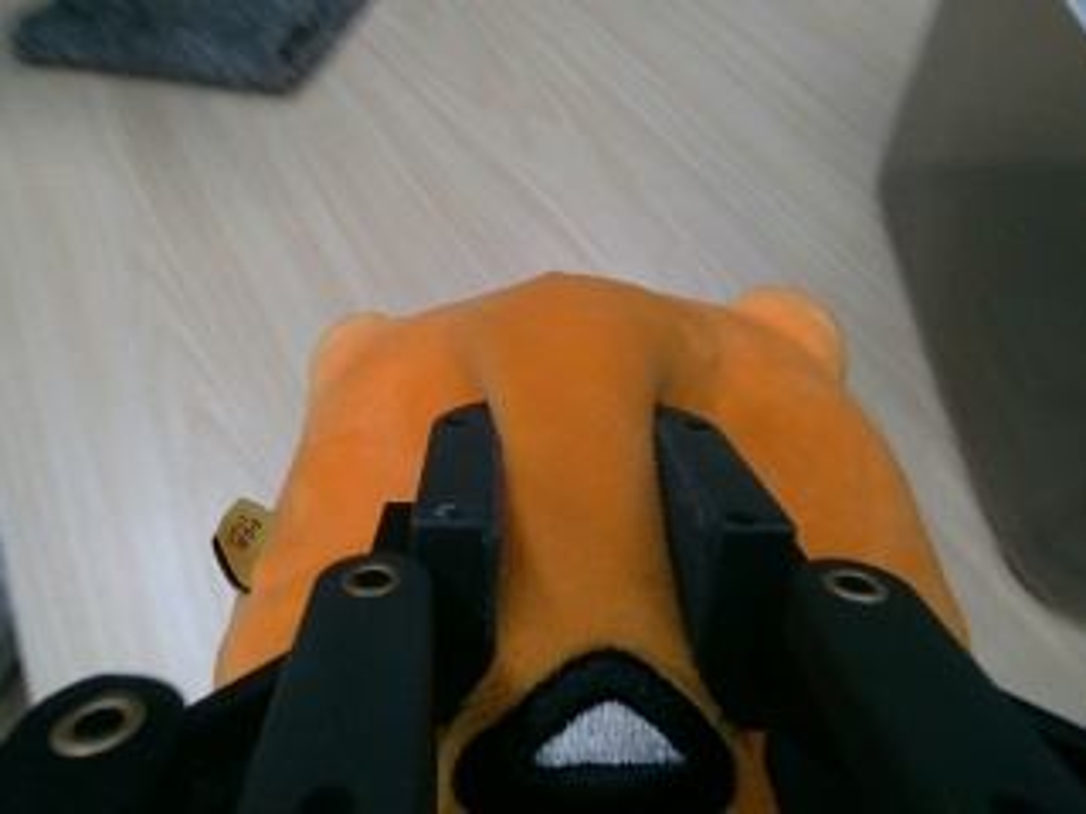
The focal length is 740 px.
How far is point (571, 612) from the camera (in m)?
0.076
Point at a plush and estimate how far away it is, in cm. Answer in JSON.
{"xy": [578, 347], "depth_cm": 10.6}
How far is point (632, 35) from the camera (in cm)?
36.5
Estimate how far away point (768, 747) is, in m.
0.073
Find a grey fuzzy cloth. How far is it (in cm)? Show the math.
Position in the image: (232, 42)
Edges: (15, 45), (330, 45)
Span in pixels = 330 − 15 = 315 px
Physical span ≈ 15.5 cm
Distance = focal length × physical span ÷ span in pixels = 740 × 15.5 ÷ 315 = 36.4 cm
